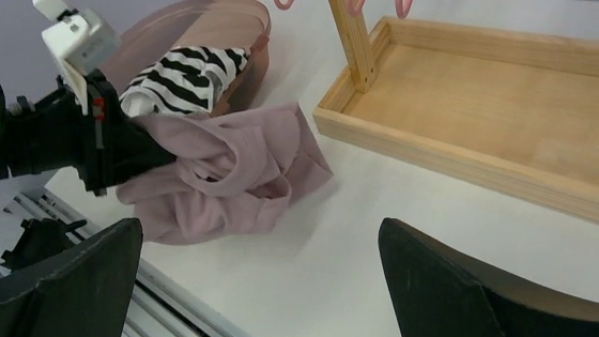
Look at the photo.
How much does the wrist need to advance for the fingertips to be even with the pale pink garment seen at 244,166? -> 0.193 meters
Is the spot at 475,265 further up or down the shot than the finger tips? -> down
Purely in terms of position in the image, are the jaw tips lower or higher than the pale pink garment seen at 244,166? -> lower
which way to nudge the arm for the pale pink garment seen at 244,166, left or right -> left
